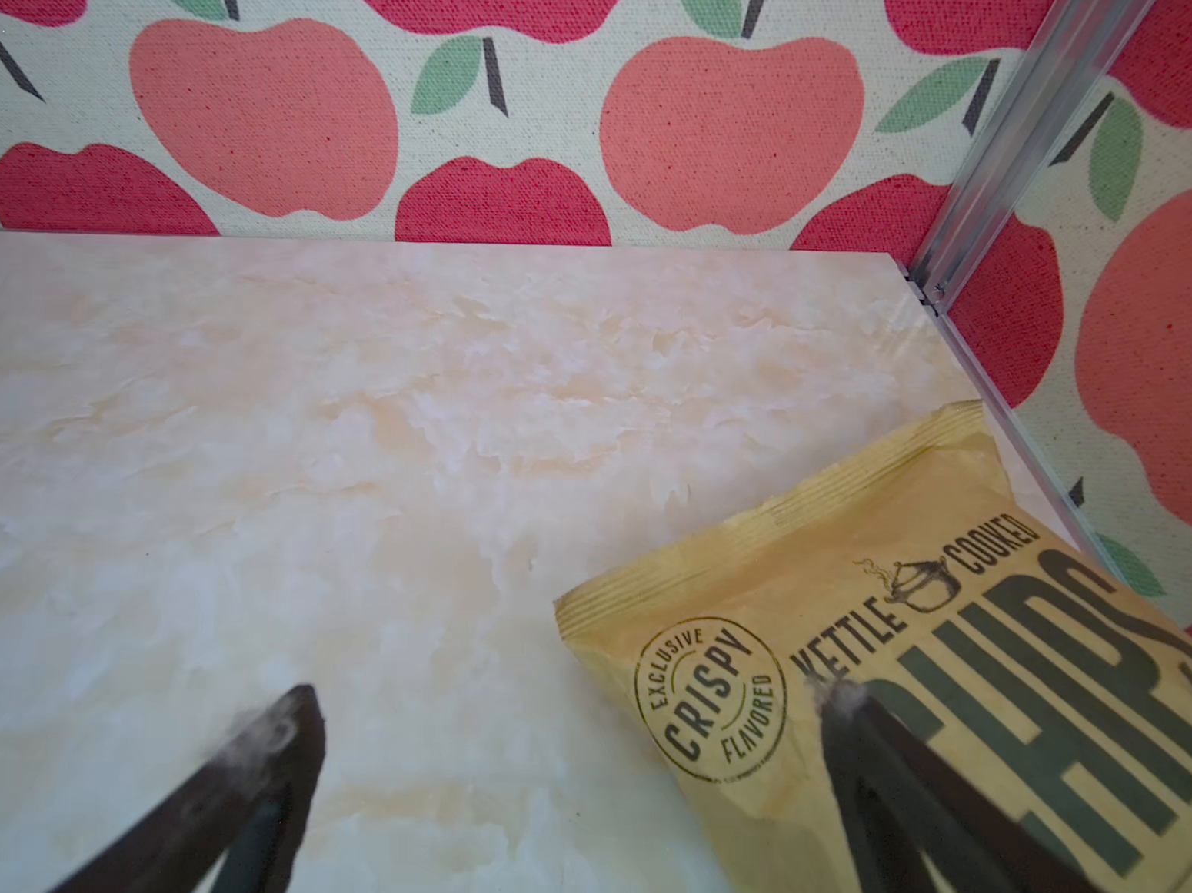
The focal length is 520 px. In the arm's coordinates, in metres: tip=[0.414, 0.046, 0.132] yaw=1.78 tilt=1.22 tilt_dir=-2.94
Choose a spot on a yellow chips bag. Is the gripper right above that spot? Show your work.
Yellow chips bag: at (944, 654)
Spot straight below the gripper: (552, 831)
Offset right in the picture ≈ 0.122 m
Offset up in the picture ≈ 0.035 m
Picture right, in the arm's axes = (cos(yaw), sin(yaw)) = (cos(1.78), sin(1.78)) = (-0.208, 0.978)
Picture up, in the arm's axes = (-sin(yaw), cos(yaw)) = (-0.978, -0.208)
Move = offset right * picture right + offset up * picture up = 0.122 * (-0.208, 0.978) + 0.035 * (-0.978, -0.208) = (-0.060, 0.112) m
Target = tip + move = (0.414, 0.046) + (-0.060, 0.112) = (0.354, 0.158) m
Length of the move = sqrt((-0.060)^2 + 0.112^2) = 0.127 m
Lined up (within 0.02 m)? 0.127 >= 0.02, so no
